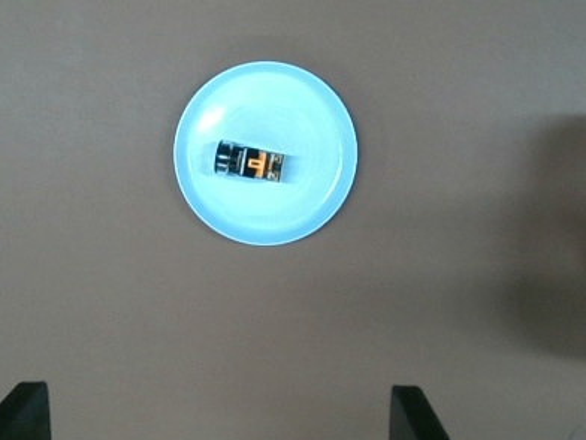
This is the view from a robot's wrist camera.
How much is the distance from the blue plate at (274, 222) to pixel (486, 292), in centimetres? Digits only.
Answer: 24
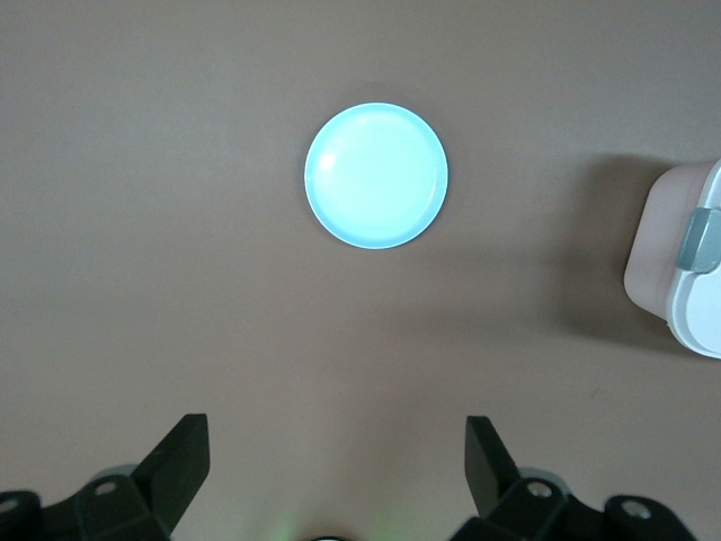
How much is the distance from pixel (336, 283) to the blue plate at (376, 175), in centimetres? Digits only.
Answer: 16
